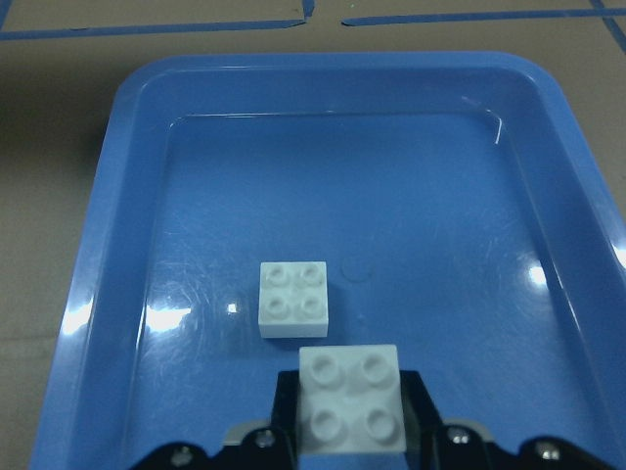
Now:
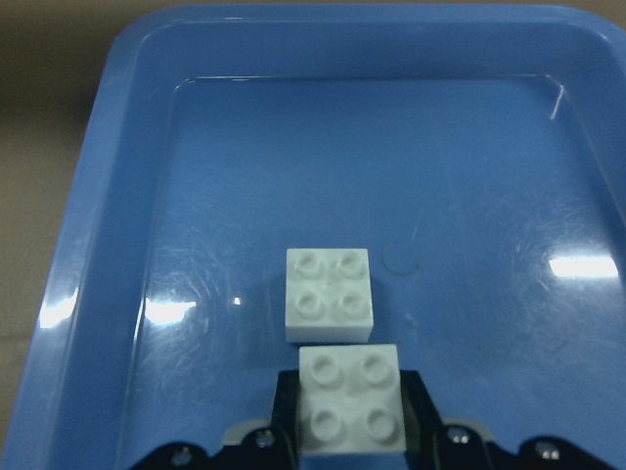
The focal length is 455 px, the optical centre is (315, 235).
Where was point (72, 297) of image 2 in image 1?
[89, 303]
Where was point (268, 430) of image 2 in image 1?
on the gripper
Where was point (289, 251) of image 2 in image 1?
[262, 264]
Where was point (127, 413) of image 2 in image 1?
[132, 396]
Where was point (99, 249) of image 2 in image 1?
[109, 264]
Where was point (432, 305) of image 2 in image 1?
[381, 306]
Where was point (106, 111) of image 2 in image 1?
[112, 149]
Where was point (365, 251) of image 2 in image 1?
[323, 263]
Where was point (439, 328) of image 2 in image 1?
[386, 325]
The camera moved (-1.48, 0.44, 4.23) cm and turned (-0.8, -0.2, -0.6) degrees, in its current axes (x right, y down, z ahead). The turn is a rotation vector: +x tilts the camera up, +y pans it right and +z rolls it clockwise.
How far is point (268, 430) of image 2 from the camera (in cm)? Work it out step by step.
Same point in image 1: it moves with the camera, so can't triangulate
Depth ≈ 11.5 cm
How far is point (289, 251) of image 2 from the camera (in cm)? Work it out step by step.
Same point in image 1: (262, 264)
Lens distortion: small
With the camera's turn undone = (262, 264) rotated by (0.8, 0.2, 0.6) degrees = (263, 257)
Parallax in x = 263 − 289 = -26 px
Pixels from centre = 263 − 315 = -52 px
Depth = (focal length × move right − pixels from centre × move ahead) ÷ parallax = (455 × (-1.48) − (-52) × 4.23) ÷ (-26) = (-673.4 − (-219.96)) ÷ (-26) = -453.44 ÷ (-26) = 17.4 cm
